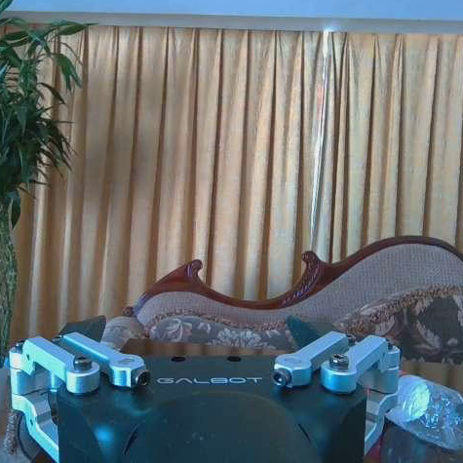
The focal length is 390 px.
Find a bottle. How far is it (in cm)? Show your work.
Pixel: (431, 409)
Endpoints: (424, 439), (444, 386)
Size in the image = √((444 - 424)² + (439 - 386)²) = 57 px
True size ≈ 6.0 cm
Distance from the camera = focal length · true size / size in the image = 390 · 6.0 / 57 = 41.1 cm
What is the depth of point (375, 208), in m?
2.426
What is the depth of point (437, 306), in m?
1.569
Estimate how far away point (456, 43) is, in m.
2.393
